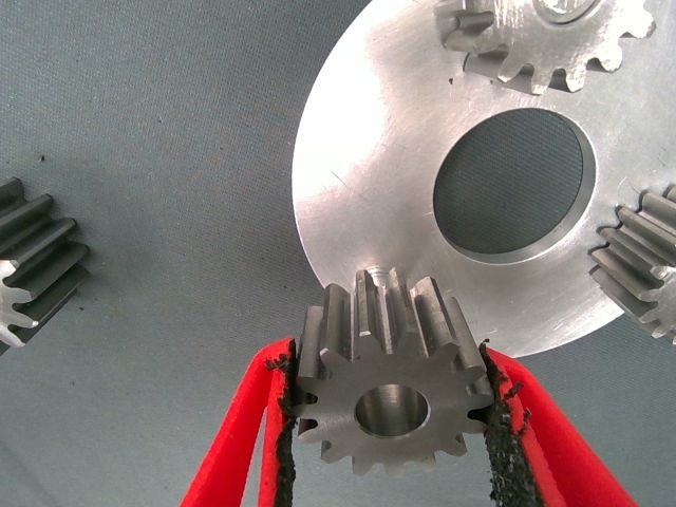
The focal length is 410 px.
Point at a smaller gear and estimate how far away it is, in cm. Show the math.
Pixel: (545, 36)
Edges: (445, 47), (619, 47)
Apparent size = 619 - 445 = 174 px
Actual size: about 3.8 cm
Depth = focal length * actual size / apparent size = 410 * 3.8 / 174 = 9.0 cm
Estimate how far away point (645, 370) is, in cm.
17.8
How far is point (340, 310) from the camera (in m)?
0.089
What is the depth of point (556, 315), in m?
0.153
